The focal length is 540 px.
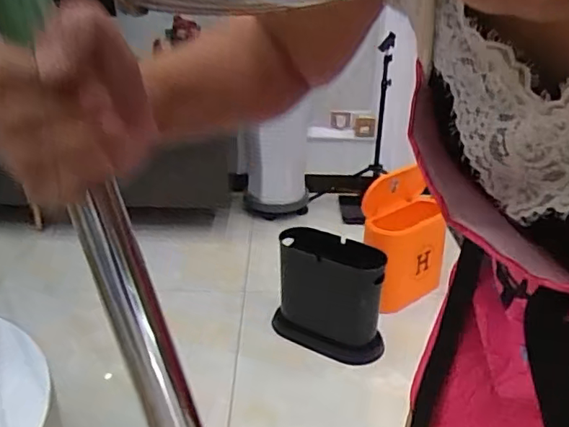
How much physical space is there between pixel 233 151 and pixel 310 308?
83.7 cm

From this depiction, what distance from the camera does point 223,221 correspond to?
78.73 inches

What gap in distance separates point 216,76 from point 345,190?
6.181ft

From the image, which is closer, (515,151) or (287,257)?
(515,151)

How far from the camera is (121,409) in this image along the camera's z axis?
1315 millimetres

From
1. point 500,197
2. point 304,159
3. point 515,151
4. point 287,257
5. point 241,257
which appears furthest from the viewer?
point 304,159

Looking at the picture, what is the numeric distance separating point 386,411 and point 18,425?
0.852m

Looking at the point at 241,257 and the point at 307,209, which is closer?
the point at 241,257

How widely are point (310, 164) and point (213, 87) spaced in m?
1.815

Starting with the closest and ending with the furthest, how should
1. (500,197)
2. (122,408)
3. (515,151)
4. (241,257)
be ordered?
(515,151)
(500,197)
(122,408)
(241,257)

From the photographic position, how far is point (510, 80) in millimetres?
242

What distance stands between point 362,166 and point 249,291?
77.0cm

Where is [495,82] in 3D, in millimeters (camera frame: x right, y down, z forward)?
(99, -61, 251)

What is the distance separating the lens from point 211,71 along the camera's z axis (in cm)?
41.6

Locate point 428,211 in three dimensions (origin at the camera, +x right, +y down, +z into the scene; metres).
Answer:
(0.450, -0.006, 1.679)

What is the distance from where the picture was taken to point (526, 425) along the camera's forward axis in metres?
0.511

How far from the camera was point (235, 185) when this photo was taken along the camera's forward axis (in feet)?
7.108

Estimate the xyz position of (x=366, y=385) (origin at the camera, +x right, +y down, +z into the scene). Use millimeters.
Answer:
(215, 450, 1416)

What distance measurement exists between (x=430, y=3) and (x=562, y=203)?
117mm

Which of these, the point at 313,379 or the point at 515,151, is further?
the point at 313,379

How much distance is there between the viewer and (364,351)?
1466 millimetres

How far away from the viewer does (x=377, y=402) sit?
1.397m

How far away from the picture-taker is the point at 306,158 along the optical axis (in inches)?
86.36
